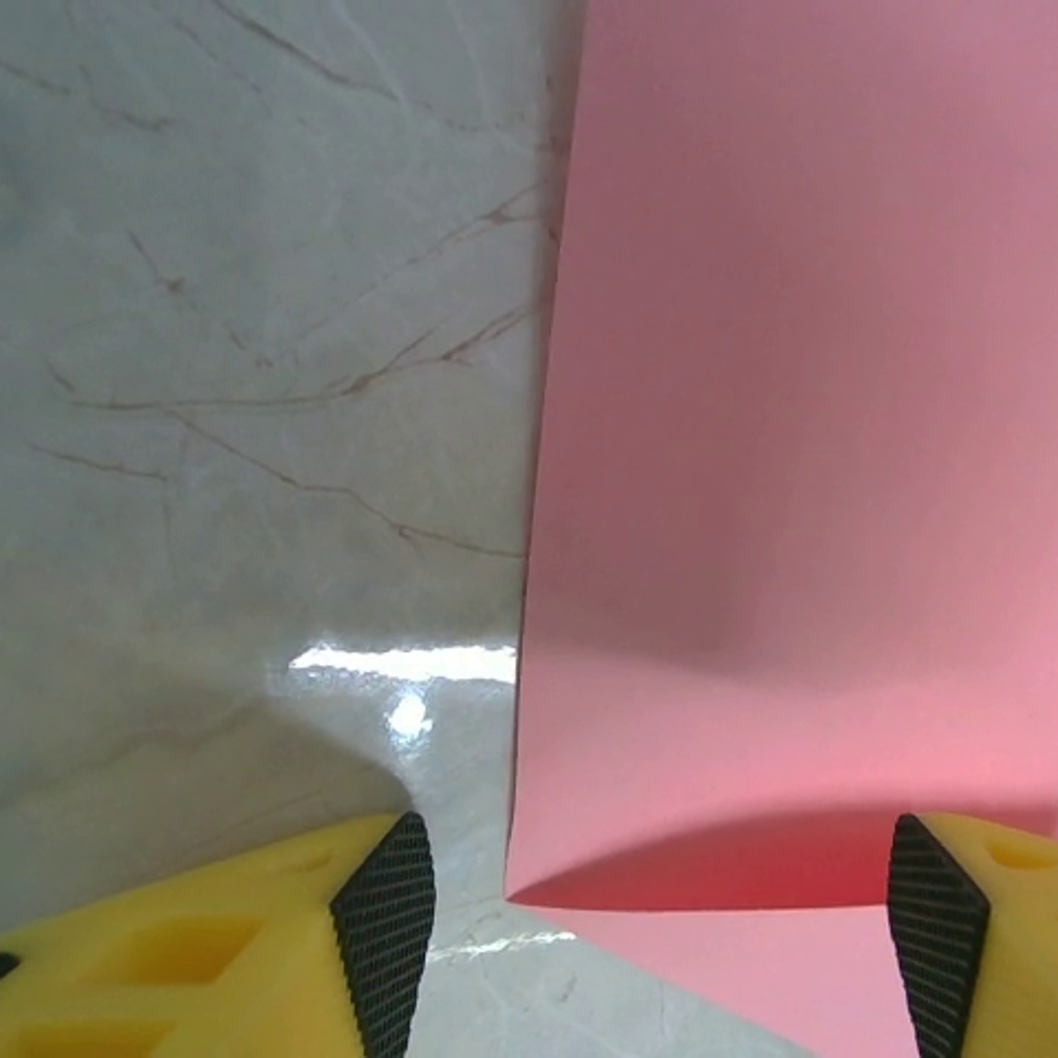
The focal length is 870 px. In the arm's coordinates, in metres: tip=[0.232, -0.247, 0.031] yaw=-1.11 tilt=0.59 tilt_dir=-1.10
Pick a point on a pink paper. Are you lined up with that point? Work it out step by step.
Pink paper: at (959, 342)
Spot straight below the gripper: (587, 780)
Gap right in the picture ~ 0.054 m
Gap up in the picture ~ 0.046 m
Picture right, in the arm's axes = (cos(yaw), sin(yaw)) = (cos(-1.11), sin(-1.11)) = (0.445, -0.896)
Picture up, in the arm's axes = (-sin(yaw), cos(yaw)) = (0.896, 0.445)
Move = gap right * picture right + gap up * picture up = 0.054 * (0.445, -0.896) + 0.046 * (0.896, 0.445) = (0.065, -0.028) m
Target = tip + move = (0.232, -0.247) + (0.065, -0.028) = (0.297, -0.275) m
Distance to move = sqrt(0.065**2 + (-0.028)**2) = 0.071 m
Lined up (within 0.02 m)? 0.071 >= 0.02, so no
